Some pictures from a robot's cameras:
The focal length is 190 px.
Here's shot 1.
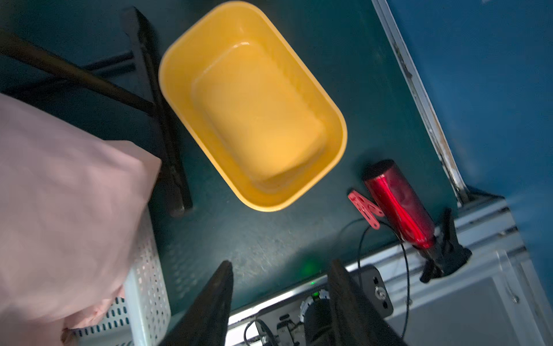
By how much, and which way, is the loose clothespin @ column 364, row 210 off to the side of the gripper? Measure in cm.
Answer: right 13.6cm
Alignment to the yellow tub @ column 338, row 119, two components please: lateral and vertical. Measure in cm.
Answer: right 8.0cm, up 2.3cm
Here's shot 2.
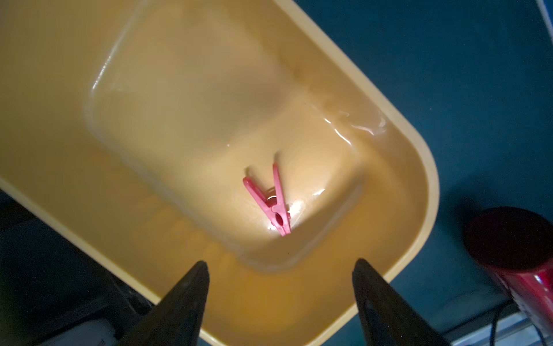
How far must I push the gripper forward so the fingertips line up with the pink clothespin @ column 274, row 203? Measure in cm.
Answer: 7.4cm
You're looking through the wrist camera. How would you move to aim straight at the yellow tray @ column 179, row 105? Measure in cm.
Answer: left 8.0cm, up 5.8cm
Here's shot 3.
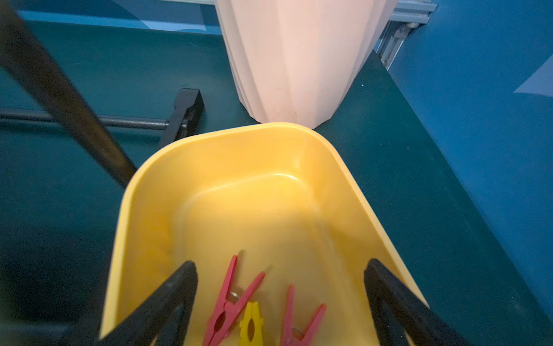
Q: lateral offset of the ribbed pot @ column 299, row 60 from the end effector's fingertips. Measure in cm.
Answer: right 1.9cm
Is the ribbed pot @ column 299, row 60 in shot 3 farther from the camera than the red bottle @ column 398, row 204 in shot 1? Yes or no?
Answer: no
